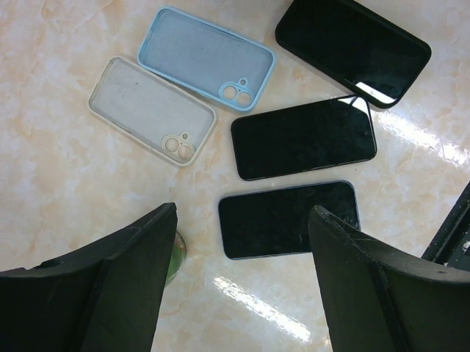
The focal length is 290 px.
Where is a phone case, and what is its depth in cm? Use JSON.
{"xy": [192, 51], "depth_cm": 32.8}
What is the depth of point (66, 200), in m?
0.354
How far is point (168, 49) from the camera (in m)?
0.332
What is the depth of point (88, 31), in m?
0.351
